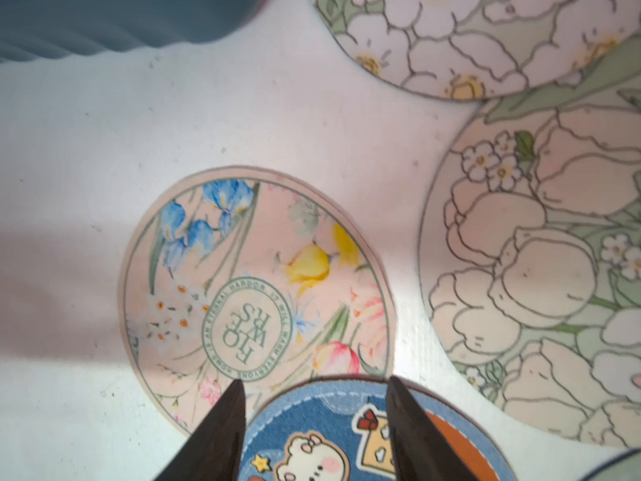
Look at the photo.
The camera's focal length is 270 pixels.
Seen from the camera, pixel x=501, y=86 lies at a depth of 12.8 cm.
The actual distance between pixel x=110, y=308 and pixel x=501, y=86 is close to 26.6 cm.
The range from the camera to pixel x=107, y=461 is 20.6 cm.
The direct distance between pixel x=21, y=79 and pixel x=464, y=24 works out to 27.3 cm.
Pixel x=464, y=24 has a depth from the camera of 12.8 cm.
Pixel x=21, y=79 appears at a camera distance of 17.7 cm.
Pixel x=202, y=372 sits 18.0 cm from the camera.
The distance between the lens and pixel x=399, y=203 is 14.5 cm.
